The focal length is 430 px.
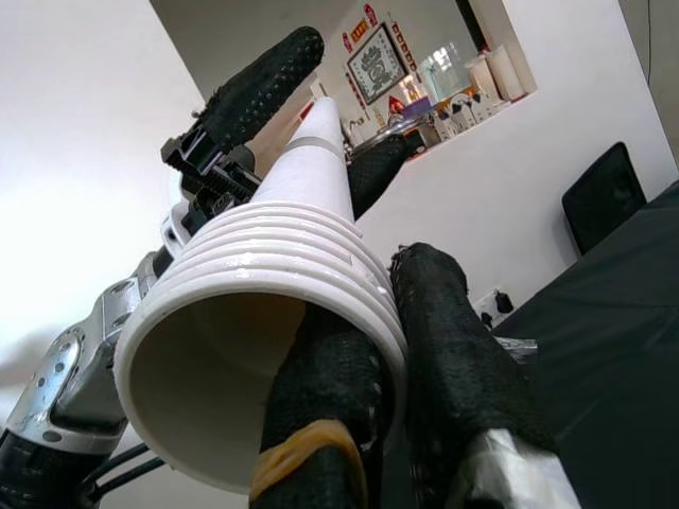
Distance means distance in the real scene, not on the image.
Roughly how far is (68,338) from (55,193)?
693 millimetres

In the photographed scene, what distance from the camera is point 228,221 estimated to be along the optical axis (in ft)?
0.25

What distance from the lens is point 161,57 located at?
844 mm

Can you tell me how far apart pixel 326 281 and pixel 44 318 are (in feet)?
3.04

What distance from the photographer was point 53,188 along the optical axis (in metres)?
0.80

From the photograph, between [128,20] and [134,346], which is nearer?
[134,346]

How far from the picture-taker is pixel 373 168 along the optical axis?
0.21 metres

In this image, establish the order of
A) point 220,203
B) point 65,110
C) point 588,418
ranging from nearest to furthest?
point 220,203
point 588,418
point 65,110

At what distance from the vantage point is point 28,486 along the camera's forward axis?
233 mm

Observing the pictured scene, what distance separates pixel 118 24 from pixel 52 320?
0.58m

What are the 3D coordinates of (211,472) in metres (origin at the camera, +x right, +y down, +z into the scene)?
(-0.024, 0.042, 0.080)

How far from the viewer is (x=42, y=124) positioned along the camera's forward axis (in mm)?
795

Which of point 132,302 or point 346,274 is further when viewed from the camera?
point 132,302

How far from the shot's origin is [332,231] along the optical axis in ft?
0.25

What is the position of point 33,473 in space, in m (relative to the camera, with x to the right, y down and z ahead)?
(-0.166, 0.121, 0.233)

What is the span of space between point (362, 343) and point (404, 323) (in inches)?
0.48

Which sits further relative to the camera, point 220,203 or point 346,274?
point 220,203

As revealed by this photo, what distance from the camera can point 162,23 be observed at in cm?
85.3

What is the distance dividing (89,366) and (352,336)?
217 millimetres

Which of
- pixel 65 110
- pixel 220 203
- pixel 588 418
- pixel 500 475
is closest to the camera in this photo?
pixel 500 475

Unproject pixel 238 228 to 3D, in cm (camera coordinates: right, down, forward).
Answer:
(-1.7, -0.4, 7.3)

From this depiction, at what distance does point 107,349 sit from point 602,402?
317 millimetres

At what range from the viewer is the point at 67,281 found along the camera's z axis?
0.81m
